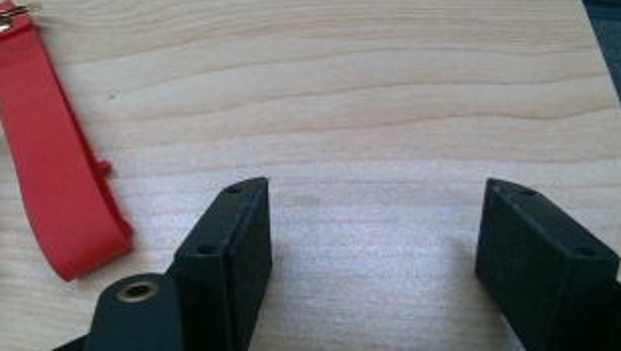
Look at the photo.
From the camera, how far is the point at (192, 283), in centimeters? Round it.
Approximately 7 centimeters.
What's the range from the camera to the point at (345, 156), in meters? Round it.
Depth: 0.13 meters.
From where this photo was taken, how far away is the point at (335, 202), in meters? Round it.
Its depth is about 0.12 meters.
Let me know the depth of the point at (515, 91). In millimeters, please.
Roughly 135 millimeters.
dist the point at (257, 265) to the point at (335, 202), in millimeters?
Just about 39 millimeters.
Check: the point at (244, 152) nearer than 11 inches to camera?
yes
